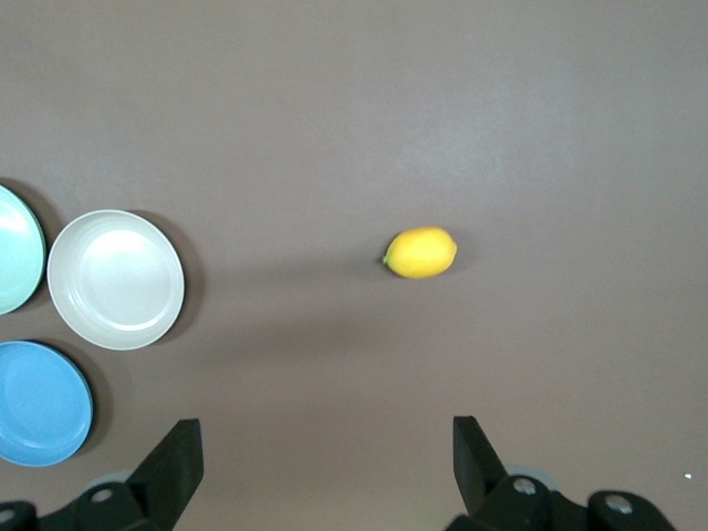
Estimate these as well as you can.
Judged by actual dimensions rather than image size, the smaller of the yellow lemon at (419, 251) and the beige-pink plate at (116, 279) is the yellow lemon.
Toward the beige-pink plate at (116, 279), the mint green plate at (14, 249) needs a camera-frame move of 152 mm to the right, 43 mm down and 6 mm back.
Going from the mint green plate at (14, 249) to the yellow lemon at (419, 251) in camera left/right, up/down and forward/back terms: 571 mm to the right, 7 mm down and 92 mm back.
